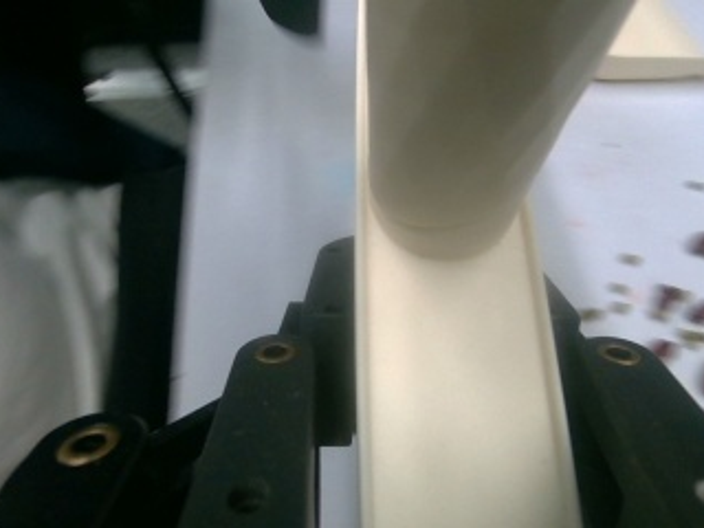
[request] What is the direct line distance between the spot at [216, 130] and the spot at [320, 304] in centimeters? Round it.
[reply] 20 centimeters
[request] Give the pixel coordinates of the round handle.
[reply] [476, 108]
